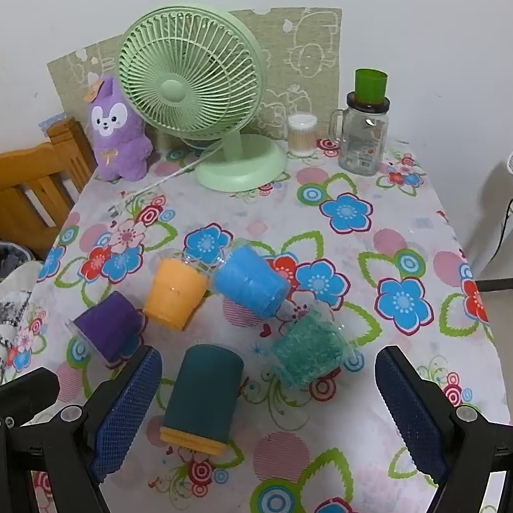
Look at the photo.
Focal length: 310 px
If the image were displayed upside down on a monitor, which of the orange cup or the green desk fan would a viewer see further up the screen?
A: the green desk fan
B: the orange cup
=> B
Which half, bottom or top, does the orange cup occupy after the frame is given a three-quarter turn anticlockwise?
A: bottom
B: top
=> B
